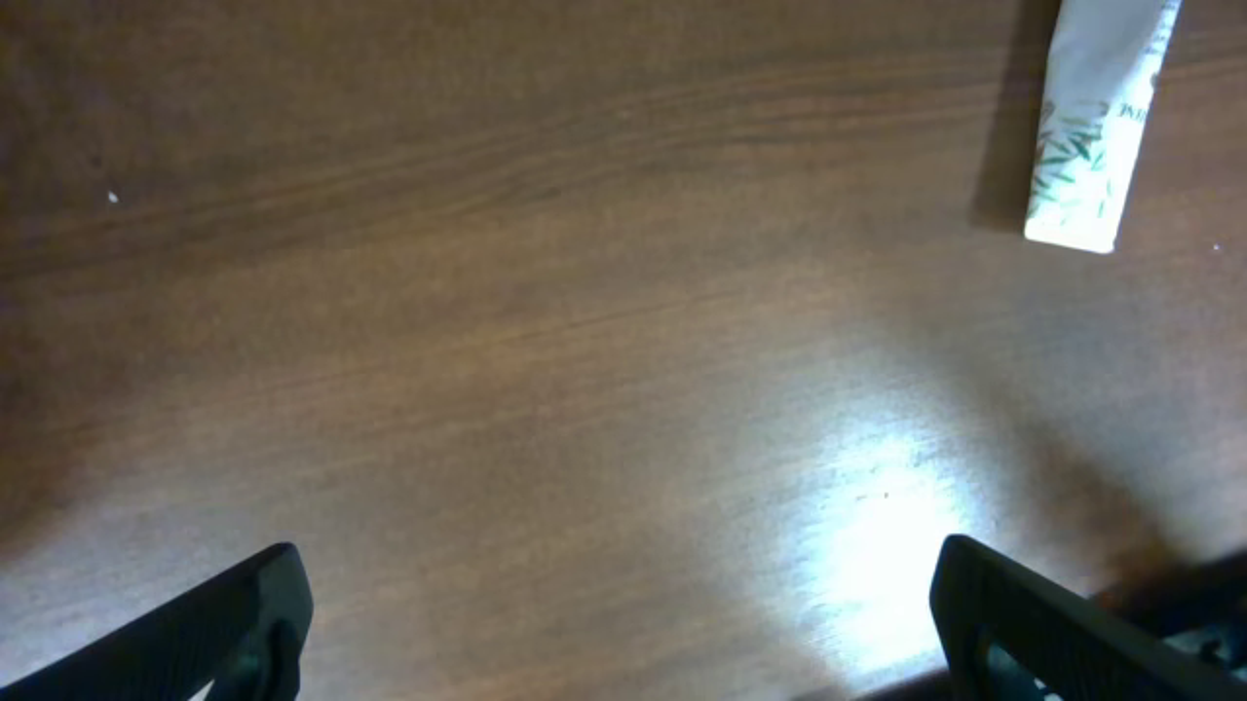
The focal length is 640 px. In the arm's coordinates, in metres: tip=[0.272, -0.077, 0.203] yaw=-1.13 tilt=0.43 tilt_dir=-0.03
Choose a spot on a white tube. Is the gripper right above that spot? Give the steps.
White tube: at (1111, 39)
Spot straight below the gripper: (533, 388)
Offset right in the image ≈ 0.322 m
Offset up in the image ≈ 0.192 m
Image right, in the arm's axes = (cos(yaw), sin(yaw)) = (cos(-1.13), sin(-1.13)) = (0.427, -0.904)
Image up, in the arm's axes = (-sin(yaw), cos(yaw)) = (0.904, 0.427)
Move = offset right × image right + offset up × image up = 0.322 × (0.427, -0.904) + 0.192 × (0.904, 0.427) = (0.311, -0.209) m
New position = tip + move = (0.272, -0.077) + (0.311, -0.209) = (0.583, -0.286) m
Distance to move = √(0.311² + (-0.209)²) = 0.375 m
Lined up (within 0.02 m)? 0.375 ≥ 0.02, so no
